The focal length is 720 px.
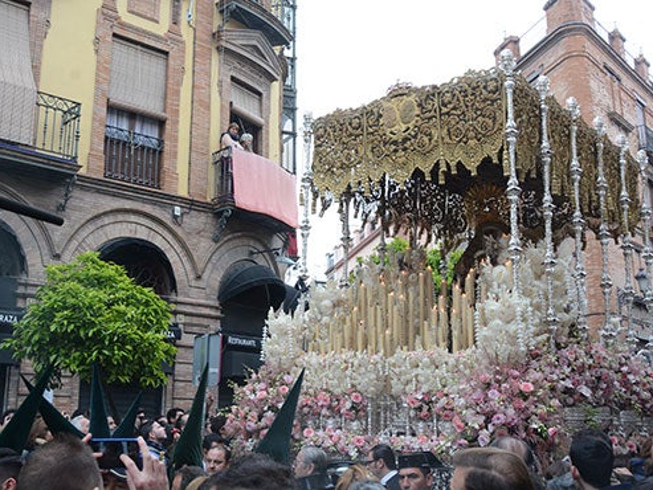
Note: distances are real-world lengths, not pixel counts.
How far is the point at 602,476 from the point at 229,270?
1402 centimetres

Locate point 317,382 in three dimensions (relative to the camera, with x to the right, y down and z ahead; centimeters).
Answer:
(-11, 160, 844)

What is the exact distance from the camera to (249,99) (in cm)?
1921

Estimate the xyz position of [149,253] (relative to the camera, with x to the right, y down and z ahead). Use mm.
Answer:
(-4060, 197, 16298)

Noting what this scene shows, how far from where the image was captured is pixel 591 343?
8.02 m

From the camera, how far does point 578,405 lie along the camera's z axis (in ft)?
23.4

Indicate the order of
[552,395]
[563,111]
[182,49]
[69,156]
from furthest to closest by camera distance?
1. [182,49]
2. [69,156]
3. [563,111]
4. [552,395]

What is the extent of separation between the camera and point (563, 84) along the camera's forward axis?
24.3 m

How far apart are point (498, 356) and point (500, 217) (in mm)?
3938

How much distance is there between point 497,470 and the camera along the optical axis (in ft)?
9.01

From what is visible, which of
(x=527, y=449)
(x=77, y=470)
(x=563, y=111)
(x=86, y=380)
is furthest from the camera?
(x=86, y=380)

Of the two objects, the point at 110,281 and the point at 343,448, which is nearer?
the point at 343,448

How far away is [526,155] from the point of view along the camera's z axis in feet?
28.0

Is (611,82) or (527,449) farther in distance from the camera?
(611,82)

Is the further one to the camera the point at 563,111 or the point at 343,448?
the point at 563,111

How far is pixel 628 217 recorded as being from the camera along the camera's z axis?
10764 millimetres

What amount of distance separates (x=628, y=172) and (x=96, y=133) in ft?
35.0

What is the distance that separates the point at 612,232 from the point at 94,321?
8.11 m

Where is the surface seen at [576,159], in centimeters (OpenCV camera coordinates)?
(312, -107, 919)

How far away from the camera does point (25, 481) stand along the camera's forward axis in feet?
8.12

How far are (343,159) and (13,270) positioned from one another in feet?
26.0

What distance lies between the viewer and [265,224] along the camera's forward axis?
59.9ft

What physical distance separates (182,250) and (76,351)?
18.9 feet
